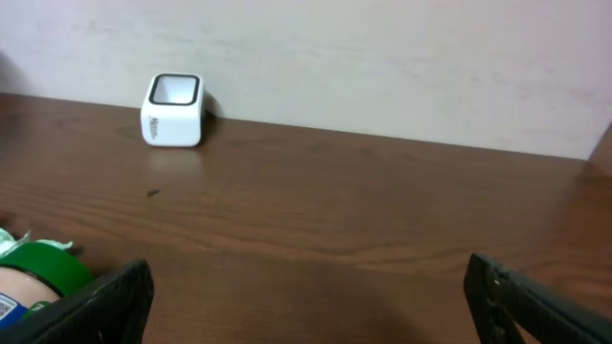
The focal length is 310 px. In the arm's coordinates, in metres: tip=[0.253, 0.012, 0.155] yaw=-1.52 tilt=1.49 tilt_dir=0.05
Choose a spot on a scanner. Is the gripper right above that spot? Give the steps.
Scanner: at (173, 110)
Going straight down, the gripper lands: below the picture
Offset right in the picture ≈ -0.194 m
Offset up in the picture ≈ 0.386 m
Picture right, in the arm's axes = (cos(yaw), sin(yaw)) = (cos(-1.52), sin(-1.52)) = (0.051, -0.999)
Picture up, in the arm's axes = (-sin(yaw), cos(yaw)) = (0.999, 0.051)
Move = offset right · picture right + offset up · picture up = -0.194 · (0.051, -0.999) + 0.386 · (0.999, 0.051) = (0.376, 0.213) m
Target = tip + move = (0.253, 0.012) + (0.376, 0.213) = (0.629, 0.225) m
Distance to move = √(0.376² + 0.213²) = 0.432 m
Lined up (within 0.02 m)? 0.432 ≥ 0.02, so no
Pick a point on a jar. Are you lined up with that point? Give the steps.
Jar: at (38, 272)
Going straight down, the gripper lands: below the picture
Offset right in the picture ≈ -0.171 m
Offset up in the picture ≈ 0.079 m
Picture right, in the arm's axes = (cos(yaw), sin(yaw)) = (cos(-1.52), sin(-1.52)) = (0.051, -0.999)
Picture up, in the arm's axes = (-sin(yaw), cos(yaw)) = (0.999, 0.051)
Move = offset right · picture right + offset up · picture up = -0.171 · (0.051, -0.999) + 0.079 · (0.999, 0.051) = (0.070, 0.175) m
Target = tip + move = (0.253, 0.012) + (0.070, 0.175) = (0.323, 0.187) m
Distance to move = √(0.070² + 0.175²) = 0.188 m
Lined up (within 0.02 m)? 0.188 ≥ 0.02, so no
